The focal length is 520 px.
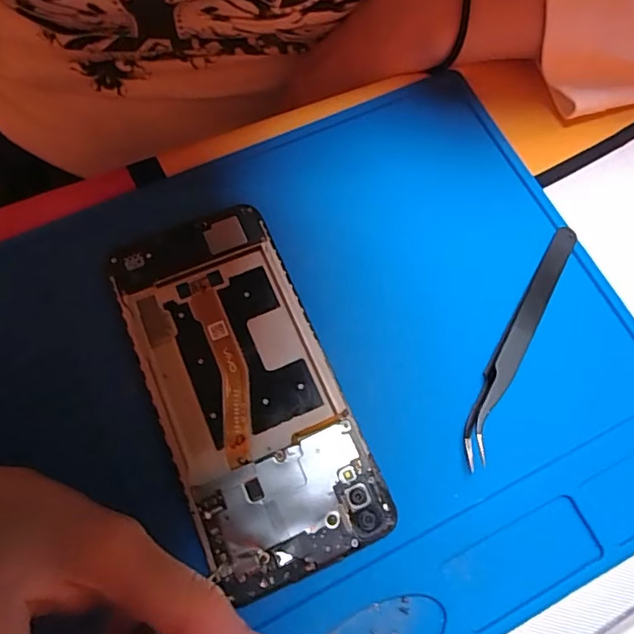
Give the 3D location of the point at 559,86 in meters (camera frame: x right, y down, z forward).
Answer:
(0.121, -0.115, 0.259)

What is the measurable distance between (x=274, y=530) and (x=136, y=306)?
0.351 ft

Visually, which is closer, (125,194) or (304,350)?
(304,350)

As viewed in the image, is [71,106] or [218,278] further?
[71,106]

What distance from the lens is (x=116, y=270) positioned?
0.223 metres

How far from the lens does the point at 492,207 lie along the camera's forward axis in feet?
0.826

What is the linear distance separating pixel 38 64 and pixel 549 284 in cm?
34.0

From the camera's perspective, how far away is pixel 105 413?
0.208 m

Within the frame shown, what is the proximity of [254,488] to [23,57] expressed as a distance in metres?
0.324

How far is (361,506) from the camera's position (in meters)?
0.196

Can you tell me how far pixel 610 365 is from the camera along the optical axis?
226 mm

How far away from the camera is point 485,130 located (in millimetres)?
258

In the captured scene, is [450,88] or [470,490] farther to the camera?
[450,88]

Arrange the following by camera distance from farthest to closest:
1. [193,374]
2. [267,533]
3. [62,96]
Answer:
1. [62,96]
2. [193,374]
3. [267,533]

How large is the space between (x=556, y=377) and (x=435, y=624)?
11.1 centimetres

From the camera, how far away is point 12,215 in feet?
0.791

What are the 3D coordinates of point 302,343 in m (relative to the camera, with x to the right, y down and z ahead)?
(-0.006, 0.011, 0.217)

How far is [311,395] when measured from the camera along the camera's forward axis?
0.212 metres

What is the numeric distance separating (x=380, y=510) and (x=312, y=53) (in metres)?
0.267

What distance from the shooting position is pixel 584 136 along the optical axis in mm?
280

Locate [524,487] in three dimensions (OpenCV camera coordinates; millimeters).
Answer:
(83, 68, 207)

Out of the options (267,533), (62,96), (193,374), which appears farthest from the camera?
(62,96)

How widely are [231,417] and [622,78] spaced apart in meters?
0.250
